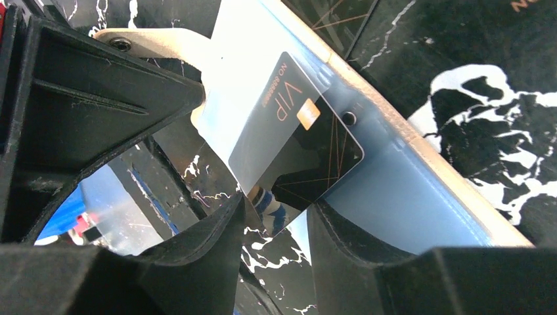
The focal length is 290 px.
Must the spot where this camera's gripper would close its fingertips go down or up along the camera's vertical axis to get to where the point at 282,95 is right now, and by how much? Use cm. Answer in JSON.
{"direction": "up", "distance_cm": 4.8}

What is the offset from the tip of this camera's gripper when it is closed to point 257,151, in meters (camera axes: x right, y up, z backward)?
(-0.009, 0.024, -0.002)

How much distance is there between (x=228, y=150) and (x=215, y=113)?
0.075 feet

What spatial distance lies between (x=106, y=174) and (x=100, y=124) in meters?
0.306

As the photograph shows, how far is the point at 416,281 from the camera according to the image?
37 millimetres

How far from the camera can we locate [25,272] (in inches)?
1.24

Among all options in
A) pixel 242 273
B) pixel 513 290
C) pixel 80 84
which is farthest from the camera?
pixel 242 273

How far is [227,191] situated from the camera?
20.9 centimetres

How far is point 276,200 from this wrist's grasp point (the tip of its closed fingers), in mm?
6

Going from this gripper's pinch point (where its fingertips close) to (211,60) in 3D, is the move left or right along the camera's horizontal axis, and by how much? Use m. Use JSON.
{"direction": "left", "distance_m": 0.034}

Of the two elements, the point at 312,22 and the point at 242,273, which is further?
the point at 242,273

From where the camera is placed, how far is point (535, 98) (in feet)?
0.262

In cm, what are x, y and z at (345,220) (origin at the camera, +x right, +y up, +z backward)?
(2.4, -2.2, -10.1)

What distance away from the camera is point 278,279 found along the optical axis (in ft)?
0.717

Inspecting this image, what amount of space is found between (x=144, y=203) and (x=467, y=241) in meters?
0.330

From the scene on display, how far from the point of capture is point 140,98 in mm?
140

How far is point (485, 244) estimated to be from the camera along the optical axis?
0.340 feet

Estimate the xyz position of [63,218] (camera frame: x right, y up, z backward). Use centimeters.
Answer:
(-44.4, -11.9, -58.0)

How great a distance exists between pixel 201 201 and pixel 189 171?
0.028 metres

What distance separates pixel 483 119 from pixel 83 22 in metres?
0.290

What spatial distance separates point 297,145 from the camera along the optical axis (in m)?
0.131

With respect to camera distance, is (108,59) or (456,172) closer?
(456,172)

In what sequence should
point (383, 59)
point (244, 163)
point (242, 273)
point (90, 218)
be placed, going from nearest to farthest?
point (383, 59) < point (244, 163) < point (242, 273) < point (90, 218)

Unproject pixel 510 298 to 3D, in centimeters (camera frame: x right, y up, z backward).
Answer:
(2.4, -1.5, -3.0)

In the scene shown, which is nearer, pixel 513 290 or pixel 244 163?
pixel 513 290

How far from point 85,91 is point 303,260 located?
0.153 metres

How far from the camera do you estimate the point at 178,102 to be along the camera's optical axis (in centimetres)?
15.4
